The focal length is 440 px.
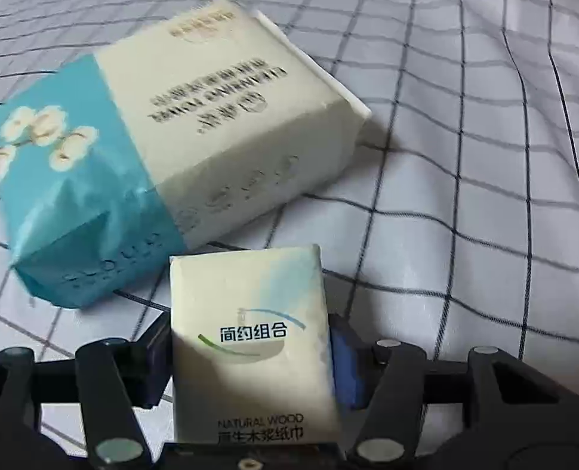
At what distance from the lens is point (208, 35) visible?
182mm

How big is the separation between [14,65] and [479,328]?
393 millimetres

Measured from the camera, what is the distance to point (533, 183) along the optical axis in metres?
0.205

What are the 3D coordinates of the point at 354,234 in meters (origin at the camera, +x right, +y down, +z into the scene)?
(0.028, 0.000, 0.193)

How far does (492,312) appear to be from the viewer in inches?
6.70

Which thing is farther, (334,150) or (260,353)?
(334,150)

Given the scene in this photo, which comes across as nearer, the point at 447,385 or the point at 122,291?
the point at 447,385

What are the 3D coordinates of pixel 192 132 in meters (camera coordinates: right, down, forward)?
(-0.034, -0.037, 0.153)

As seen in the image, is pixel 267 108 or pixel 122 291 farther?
pixel 122 291

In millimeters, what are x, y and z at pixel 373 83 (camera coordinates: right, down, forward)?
(50, -86, 244)

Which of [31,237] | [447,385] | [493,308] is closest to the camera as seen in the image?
[447,385]

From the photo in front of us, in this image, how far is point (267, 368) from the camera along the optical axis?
113mm

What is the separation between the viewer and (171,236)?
17.0 cm

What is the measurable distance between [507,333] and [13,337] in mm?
219

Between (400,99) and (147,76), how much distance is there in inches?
5.47

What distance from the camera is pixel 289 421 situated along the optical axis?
0.108 m

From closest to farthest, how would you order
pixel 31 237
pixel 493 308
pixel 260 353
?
pixel 260 353 → pixel 31 237 → pixel 493 308

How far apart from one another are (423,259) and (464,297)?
0.023 meters

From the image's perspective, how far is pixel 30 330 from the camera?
0.178 meters

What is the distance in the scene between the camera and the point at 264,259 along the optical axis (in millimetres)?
126

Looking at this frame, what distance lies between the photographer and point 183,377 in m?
0.111

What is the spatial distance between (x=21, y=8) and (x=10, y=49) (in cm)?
14.4

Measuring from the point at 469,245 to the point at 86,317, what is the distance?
172 mm
